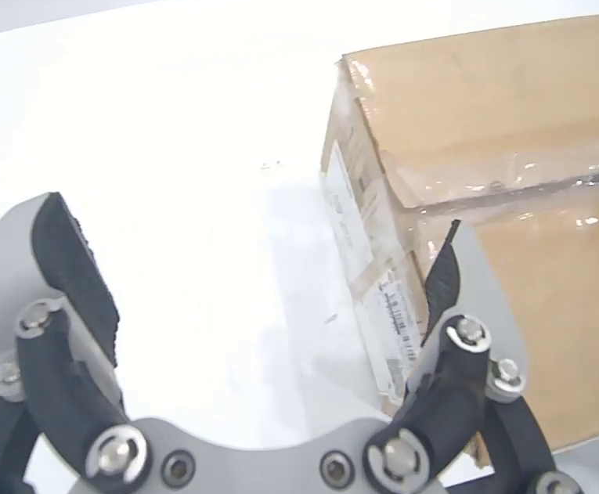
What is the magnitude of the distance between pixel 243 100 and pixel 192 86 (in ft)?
0.213

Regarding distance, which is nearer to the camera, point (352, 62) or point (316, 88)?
point (352, 62)

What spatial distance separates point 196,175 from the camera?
38.5 cm

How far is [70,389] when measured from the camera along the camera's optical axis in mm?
70

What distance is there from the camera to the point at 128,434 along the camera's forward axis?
2.53 inches

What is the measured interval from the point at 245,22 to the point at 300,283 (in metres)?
0.337

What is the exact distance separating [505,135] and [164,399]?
330 millimetres

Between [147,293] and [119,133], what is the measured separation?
0.613 ft

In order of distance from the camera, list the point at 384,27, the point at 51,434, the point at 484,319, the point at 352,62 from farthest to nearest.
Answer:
the point at 384,27 → the point at 352,62 → the point at 484,319 → the point at 51,434

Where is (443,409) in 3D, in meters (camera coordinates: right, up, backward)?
(0.027, -0.030, -0.075)

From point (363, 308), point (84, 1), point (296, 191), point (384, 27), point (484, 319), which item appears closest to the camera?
point (484, 319)

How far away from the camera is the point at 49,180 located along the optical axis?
0.372 metres

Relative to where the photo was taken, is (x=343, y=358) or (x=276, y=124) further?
(x=276, y=124)

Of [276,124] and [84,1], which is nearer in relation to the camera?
[276,124]

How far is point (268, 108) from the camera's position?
0.413 meters

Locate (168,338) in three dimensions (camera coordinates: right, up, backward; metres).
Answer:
(-0.119, -0.084, -0.341)

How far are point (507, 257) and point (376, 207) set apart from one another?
3.02 inches

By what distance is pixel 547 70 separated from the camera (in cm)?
24.7

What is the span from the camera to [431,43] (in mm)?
247

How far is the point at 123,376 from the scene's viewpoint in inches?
12.95

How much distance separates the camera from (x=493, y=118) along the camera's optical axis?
0.236 m

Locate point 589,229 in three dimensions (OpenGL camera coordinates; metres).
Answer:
(0.166, 0.010, -0.223)

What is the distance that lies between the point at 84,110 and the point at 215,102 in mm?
155
